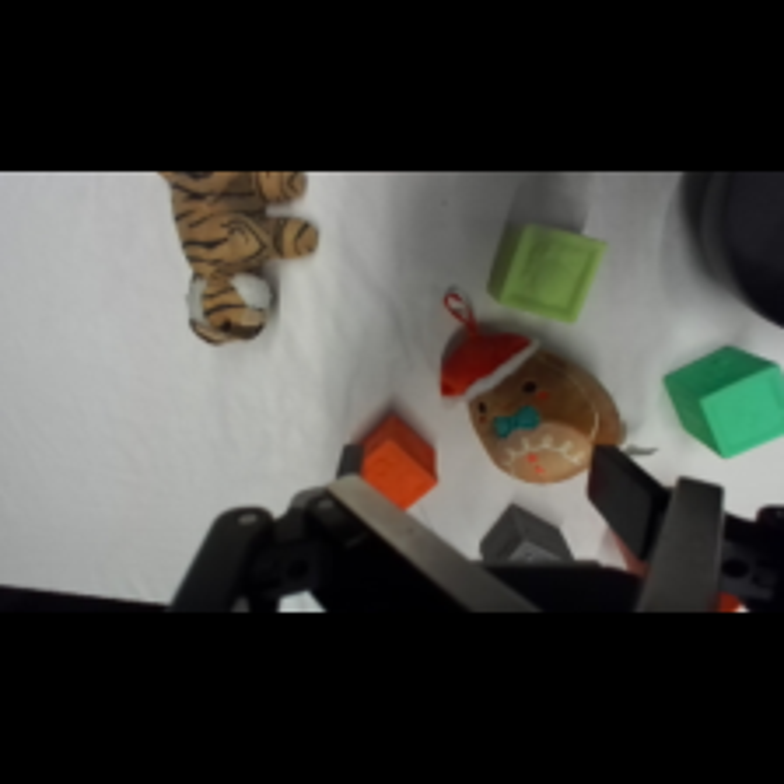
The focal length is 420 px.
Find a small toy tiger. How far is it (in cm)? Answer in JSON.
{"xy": [225, 236], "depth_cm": 26.7}
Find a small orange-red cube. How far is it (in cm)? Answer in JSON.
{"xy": [397, 463], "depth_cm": 33.8}
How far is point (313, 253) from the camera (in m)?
0.334
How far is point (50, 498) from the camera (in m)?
0.425
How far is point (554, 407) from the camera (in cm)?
28.4
